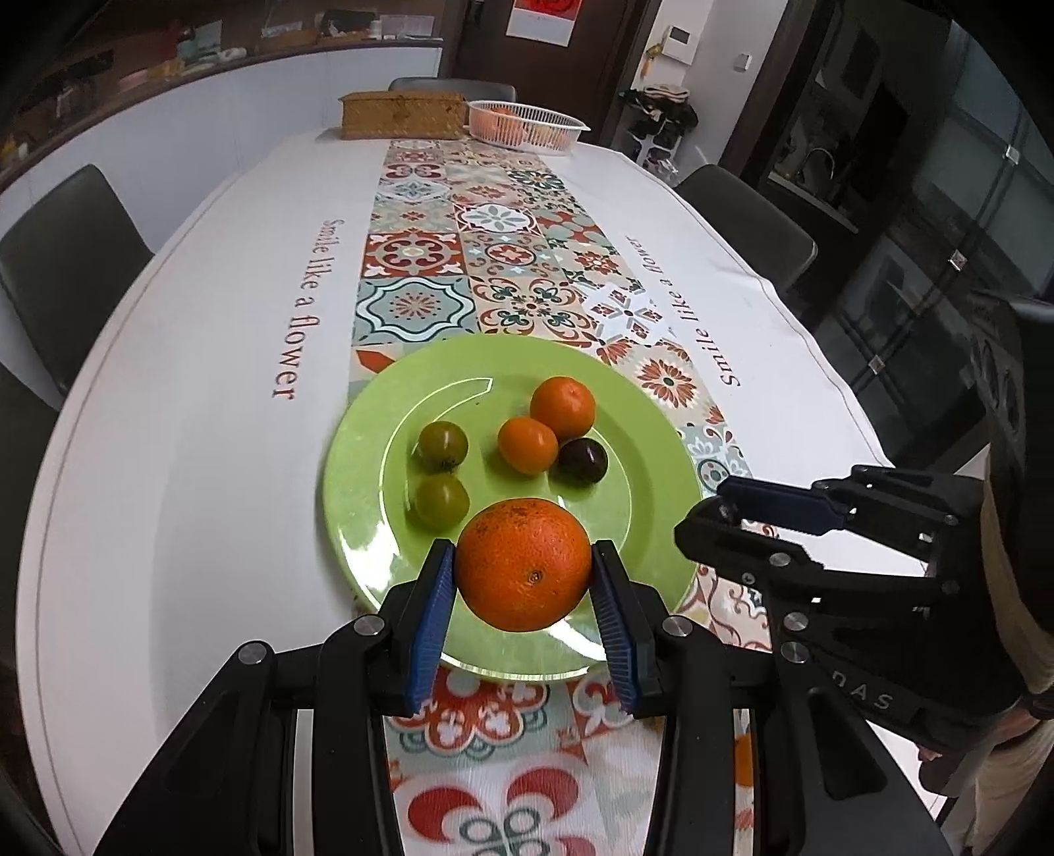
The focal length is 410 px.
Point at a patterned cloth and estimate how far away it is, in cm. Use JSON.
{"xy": [481, 241], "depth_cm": 39.4}
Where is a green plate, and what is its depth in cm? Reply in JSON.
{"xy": [473, 382], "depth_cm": 26.1}
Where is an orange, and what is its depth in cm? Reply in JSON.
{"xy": [521, 557], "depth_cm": 10.6}
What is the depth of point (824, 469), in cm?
31.7
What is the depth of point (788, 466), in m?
0.305
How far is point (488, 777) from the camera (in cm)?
14.5
